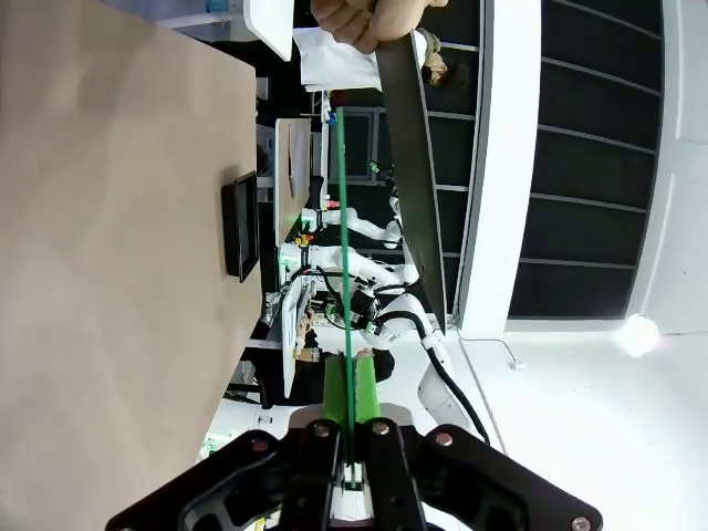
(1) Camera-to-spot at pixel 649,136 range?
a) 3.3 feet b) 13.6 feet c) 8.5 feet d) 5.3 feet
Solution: b
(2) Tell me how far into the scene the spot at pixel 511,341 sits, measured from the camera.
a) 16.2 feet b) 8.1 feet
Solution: a
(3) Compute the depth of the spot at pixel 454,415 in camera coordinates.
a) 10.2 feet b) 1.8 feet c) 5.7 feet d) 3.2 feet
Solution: d
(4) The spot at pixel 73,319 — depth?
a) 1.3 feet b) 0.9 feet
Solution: b
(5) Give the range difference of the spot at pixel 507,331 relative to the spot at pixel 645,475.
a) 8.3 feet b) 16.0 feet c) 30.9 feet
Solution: a
